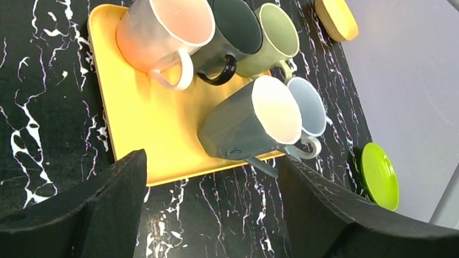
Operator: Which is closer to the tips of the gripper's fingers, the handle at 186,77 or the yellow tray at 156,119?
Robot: handle
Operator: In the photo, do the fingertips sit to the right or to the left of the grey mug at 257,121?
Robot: left
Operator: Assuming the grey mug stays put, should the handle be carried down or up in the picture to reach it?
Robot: down
